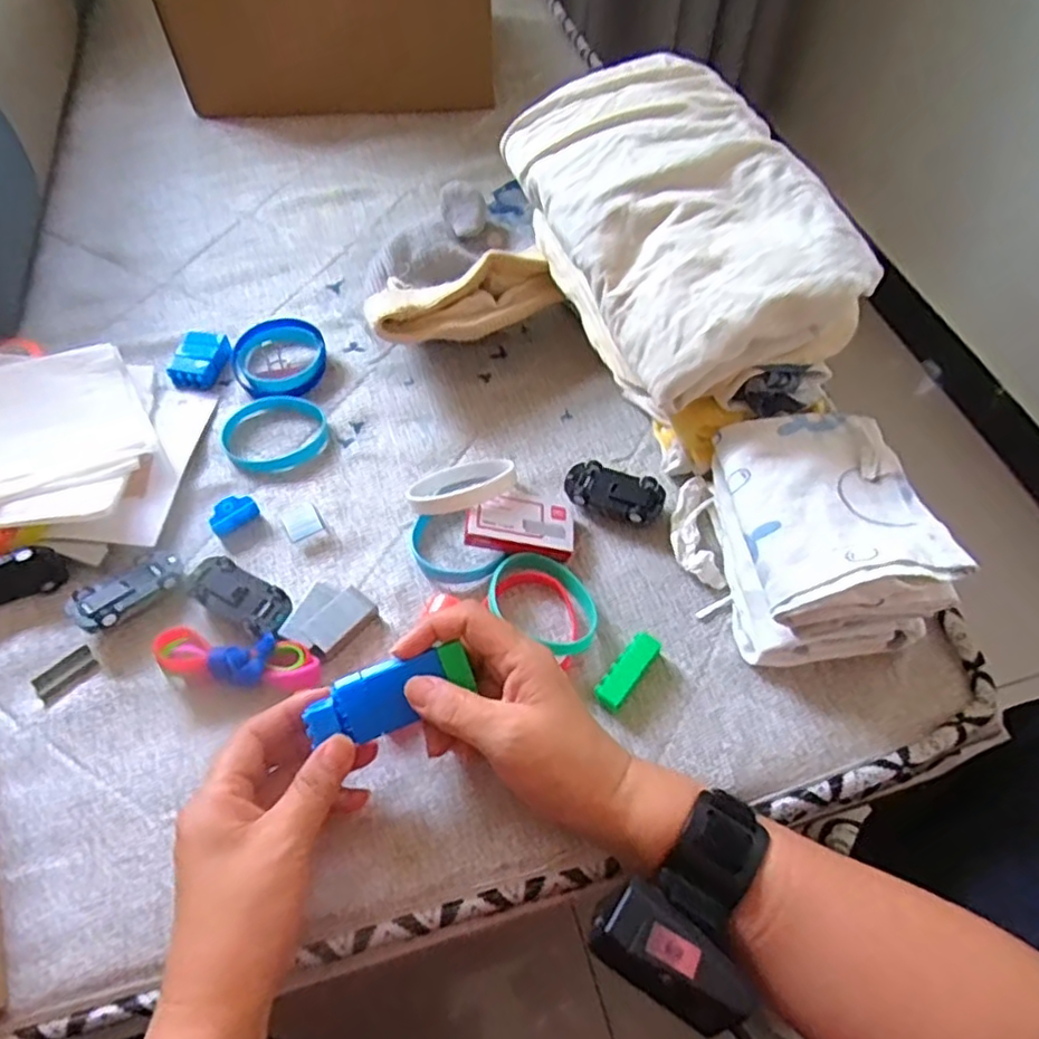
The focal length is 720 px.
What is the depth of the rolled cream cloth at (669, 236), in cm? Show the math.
Edge pixels: (626, 60), (817, 363)
Physical span ~ 23.4 cm
Span in pixels = sqrt((817 - 626)**2 + (363 - 60)**2) = 358 px
Depth = focal length * physical span / span in pixels = 720 * 23.4 / 358 = 47.1 cm
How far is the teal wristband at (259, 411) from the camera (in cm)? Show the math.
Edge pixels: (219, 435), (330, 435)
Physical span ~ 7.8 cm
Span in pixels = 330 - 219 = 111 px
Depth = focal length * physical span / span in pixels = 720 * 7.8 / 111 = 50.6 cm
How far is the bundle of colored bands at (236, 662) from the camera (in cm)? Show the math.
Edge pixels: (152, 651), (321, 669)
Physical span ~ 9.8 cm
Span in pixels = sqrt((321 - 152)**2 + (669 - 651)**2) = 170 px
Depth = focal length * physical span / span in pixels = 720 * 9.8 / 170 = 41.5 cm
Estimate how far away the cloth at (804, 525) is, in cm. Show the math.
Edge pixels: (726, 427), (886, 652)
Physical span ~ 16.0 cm
Span in pixels = sqrt((886 - 726)**2 + (652 - 427)**2) = 276 px
Depth = focal length * physical span / span in pixels = 720 * 16.0 / 276 = 41.7 cm
